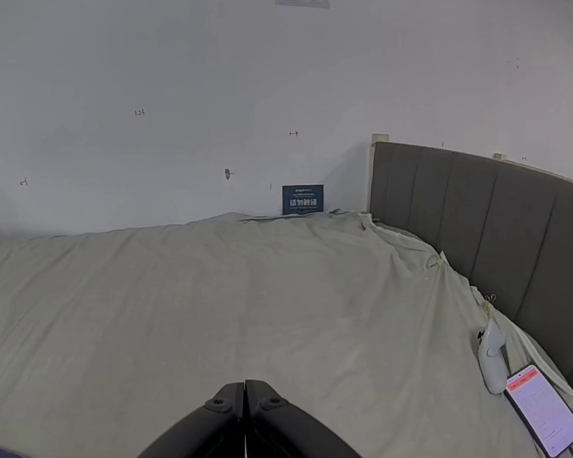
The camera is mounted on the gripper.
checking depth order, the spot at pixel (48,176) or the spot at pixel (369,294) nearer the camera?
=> the spot at pixel (369,294)
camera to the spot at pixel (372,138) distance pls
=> 114 cm
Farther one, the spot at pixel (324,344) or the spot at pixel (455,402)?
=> the spot at pixel (324,344)
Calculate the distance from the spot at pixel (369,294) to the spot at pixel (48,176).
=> 134 cm
